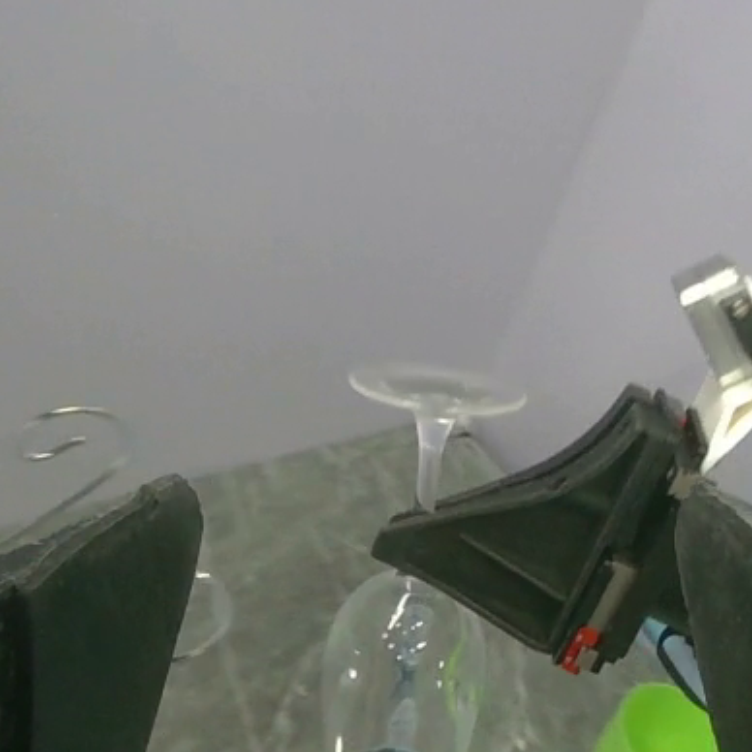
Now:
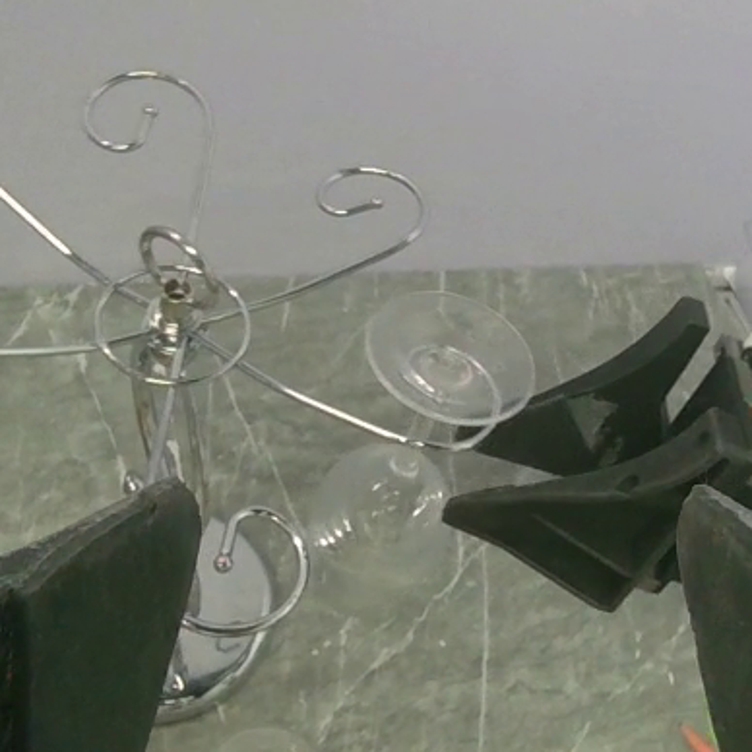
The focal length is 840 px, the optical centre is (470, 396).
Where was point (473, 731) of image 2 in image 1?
out of view
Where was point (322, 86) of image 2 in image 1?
[11, 335]
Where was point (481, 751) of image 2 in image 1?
out of view
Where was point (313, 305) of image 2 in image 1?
hidden
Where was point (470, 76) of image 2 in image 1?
[162, 299]
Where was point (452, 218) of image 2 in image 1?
[179, 430]
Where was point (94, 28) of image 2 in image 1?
out of view
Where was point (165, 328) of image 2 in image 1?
out of view
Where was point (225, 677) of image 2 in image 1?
out of view
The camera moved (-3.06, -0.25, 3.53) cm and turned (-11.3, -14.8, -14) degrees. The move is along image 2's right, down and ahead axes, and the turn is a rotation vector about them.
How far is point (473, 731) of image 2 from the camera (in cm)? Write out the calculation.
Same point in image 1: out of view, so can't triangulate
Estimated depth ≈ 58.9 cm
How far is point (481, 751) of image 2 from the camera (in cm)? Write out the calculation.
Same point in image 1: out of view, so can't triangulate
Estimated depth ≈ 58.2 cm
